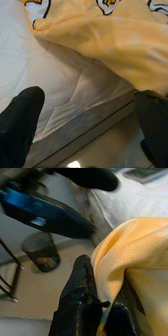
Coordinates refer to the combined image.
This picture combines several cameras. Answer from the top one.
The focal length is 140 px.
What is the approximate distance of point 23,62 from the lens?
0.300 m

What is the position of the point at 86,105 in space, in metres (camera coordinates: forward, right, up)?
(0.329, 0.005, -0.050)

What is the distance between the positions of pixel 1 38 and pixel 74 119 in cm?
26.7

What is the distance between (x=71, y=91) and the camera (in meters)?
0.303

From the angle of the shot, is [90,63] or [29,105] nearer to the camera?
[29,105]

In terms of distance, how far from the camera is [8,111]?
67mm

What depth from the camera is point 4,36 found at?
0.343 metres

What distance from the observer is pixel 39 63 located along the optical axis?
298mm

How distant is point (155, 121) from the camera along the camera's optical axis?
0.252ft

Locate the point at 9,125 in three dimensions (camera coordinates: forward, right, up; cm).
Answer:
(6.0, -3.2, -1.8)

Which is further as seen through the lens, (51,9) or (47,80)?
(51,9)

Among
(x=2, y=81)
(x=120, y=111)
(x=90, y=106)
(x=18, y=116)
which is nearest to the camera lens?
(x=18, y=116)

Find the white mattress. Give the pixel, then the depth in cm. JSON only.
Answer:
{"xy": [5, 52], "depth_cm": 31.6}

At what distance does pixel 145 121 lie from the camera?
8.6 centimetres

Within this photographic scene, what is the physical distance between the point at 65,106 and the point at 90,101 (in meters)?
0.059

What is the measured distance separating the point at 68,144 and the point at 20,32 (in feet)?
1.284

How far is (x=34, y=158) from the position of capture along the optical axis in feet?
1.317

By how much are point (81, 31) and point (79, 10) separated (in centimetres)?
19.1
